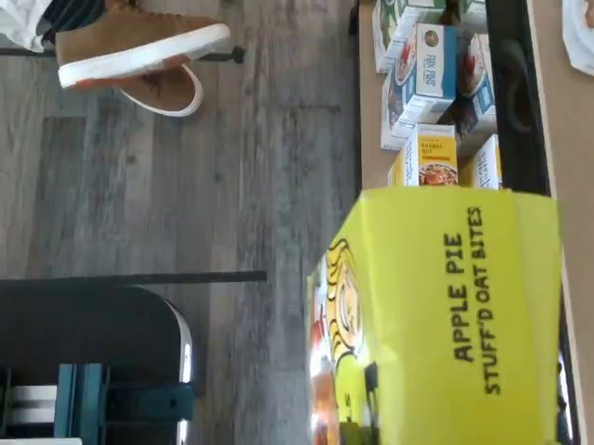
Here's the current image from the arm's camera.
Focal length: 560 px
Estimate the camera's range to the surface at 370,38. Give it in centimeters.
109.7 centimeters

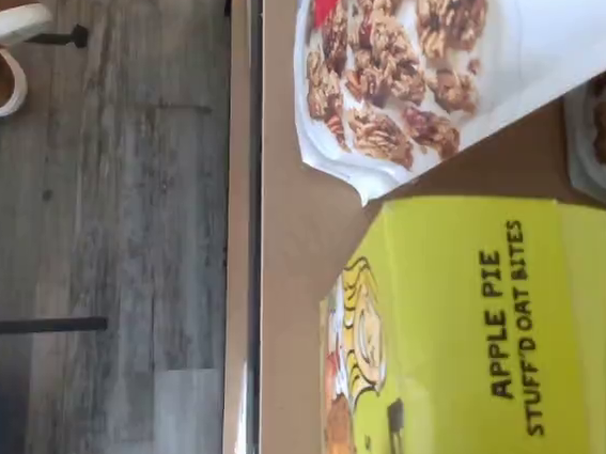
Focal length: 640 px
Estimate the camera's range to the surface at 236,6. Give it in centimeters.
104.5 centimeters

